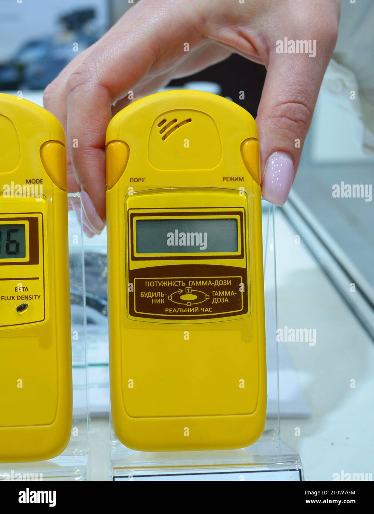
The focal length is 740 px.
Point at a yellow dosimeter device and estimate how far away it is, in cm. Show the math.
Pixel: (186, 275)
Edges: (181, 92), (191, 449)
Apparent size = sqrt((191 - 181)**2 + (449 - 92)**2) = 357 px
Actual size ~ 12.0 cm
Depth = focal length * actual size / apparent size = 740 * 12.0 / 357 = 24.9 cm
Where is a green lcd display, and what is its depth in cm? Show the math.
Pixel: (187, 235)
Edges: (137, 236), (236, 235)
Apparent size = sqrt((236 - 137)**2 + (236 - 235)**2) = 99 px
Actual size ~ 3.4 cm
Depth = focal length * actual size / apparent size = 740 * 3.4 / 99 = 25.4 cm
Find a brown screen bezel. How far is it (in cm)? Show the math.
Pixel: (183, 213)
Edges: (127, 233), (243, 234)
Apparent size = sqrt((243 - 127)**2 + (234 - 233)**2) = 116 px
Actual size ~ 3.9 cm
Depth = focal length * actual size / apparent size = 740 * 3.9 / 116 = 24.9 cm
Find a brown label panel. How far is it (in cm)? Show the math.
Pixel: (189, 296)
Edges: (128, 298), (247, 293)
Apparent size = sqrt((247 - 128)**2 + (298 - 293)**2) = 119 px
Actual size ~ 4.0 cm
Depth = focal length * actual size / apparent size = 740 * 4.0 / 119 = 24.9 cm
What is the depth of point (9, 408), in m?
0.24
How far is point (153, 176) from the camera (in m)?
0.25
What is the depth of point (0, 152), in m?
0.24
